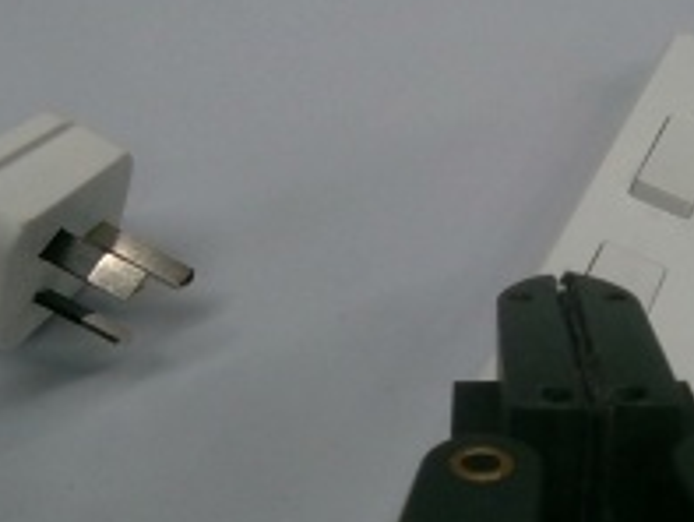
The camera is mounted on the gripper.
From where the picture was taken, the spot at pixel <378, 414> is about 154 mm away.
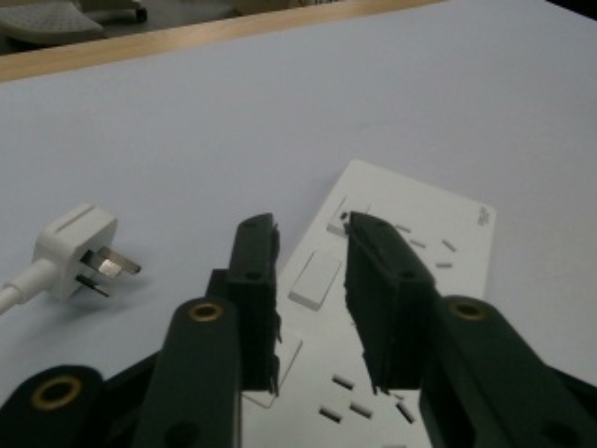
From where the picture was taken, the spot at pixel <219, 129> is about 289 mm away.
